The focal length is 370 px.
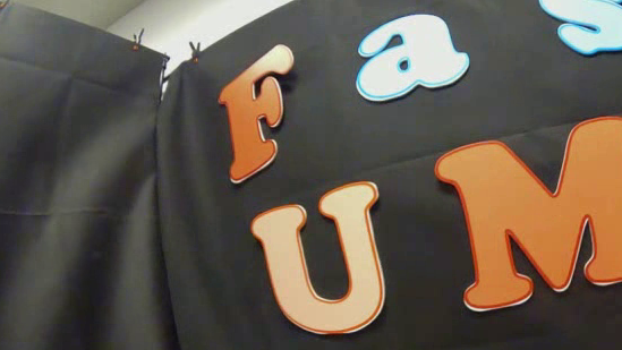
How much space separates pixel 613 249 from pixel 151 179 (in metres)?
1.328

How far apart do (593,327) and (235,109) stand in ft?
3.474

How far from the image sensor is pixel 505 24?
65.5cm

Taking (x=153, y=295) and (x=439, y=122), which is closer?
(x=439, y=122)

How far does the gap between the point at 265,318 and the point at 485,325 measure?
49.8 cm

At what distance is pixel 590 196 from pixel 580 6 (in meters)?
0.517

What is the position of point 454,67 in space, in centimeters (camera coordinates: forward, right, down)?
(68.8, 28.1, -26.6)

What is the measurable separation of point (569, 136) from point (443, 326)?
463 millimetres

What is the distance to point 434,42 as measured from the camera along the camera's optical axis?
2.393 feet

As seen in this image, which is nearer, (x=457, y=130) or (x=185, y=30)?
(x=457, y=130)

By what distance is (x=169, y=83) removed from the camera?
52.36 inches

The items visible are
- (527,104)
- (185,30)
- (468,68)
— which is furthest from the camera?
(185,30)

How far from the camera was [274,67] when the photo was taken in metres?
0.983

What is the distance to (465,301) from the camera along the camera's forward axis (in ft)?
1.822

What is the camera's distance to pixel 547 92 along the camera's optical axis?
573mm

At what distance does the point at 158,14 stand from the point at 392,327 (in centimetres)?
190.3

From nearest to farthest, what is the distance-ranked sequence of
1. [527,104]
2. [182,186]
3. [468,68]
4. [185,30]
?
[527,104] → [468,68] → [182,186] → [185,30]

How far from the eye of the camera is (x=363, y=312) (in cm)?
65.3

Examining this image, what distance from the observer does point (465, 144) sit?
0.632 m

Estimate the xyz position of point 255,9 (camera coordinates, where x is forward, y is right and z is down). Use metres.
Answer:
(1.209, -0.247, -0.689)

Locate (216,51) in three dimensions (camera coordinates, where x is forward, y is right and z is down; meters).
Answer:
(1.196, -0.356, -0.495)

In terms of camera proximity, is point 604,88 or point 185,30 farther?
point 185,30

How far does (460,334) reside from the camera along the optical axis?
1.795 feet
